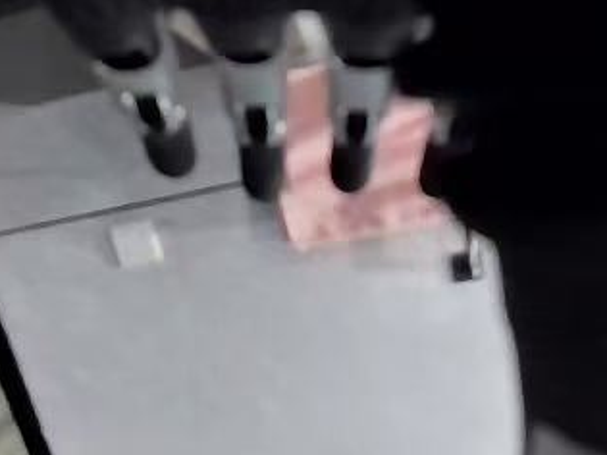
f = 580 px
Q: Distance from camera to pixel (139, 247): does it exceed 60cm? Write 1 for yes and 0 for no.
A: 1
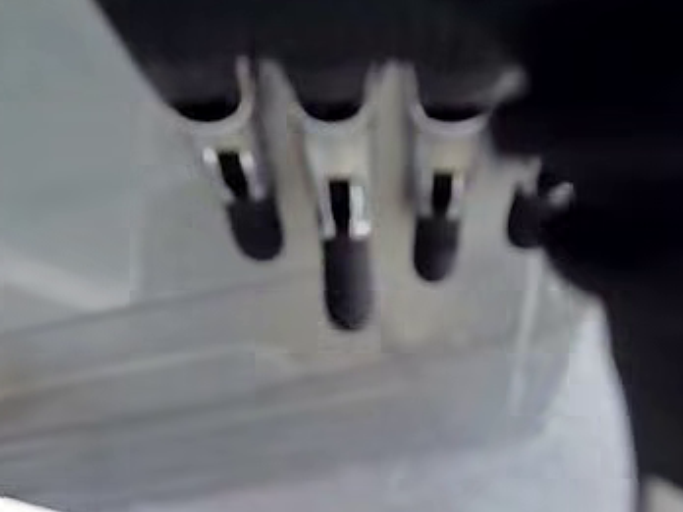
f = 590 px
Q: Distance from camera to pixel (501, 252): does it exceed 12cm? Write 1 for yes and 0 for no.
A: 1
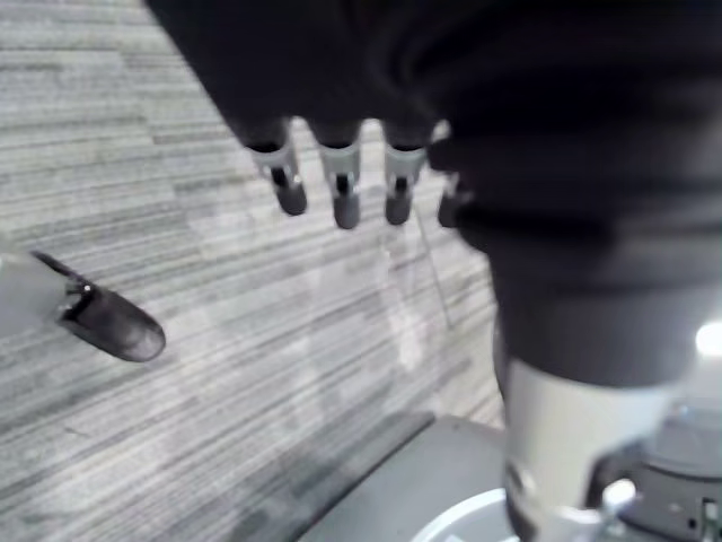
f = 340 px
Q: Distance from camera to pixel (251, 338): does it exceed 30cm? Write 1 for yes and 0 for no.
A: 1
